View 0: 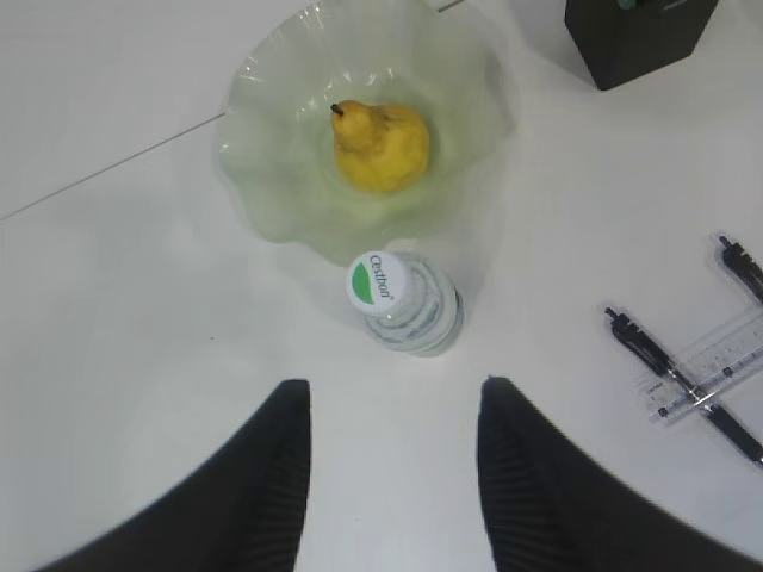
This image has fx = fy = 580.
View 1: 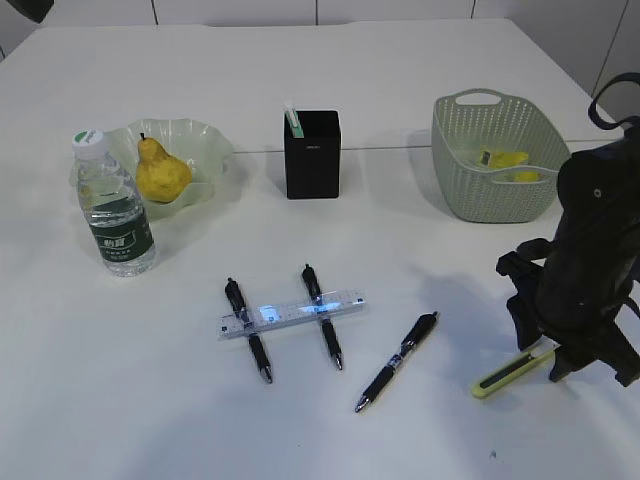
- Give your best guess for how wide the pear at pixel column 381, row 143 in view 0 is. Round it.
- 7 cm.
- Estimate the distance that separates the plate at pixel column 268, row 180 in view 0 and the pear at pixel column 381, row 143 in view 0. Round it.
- 11 cm.
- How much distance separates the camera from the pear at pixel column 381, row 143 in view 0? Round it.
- 42 cm.
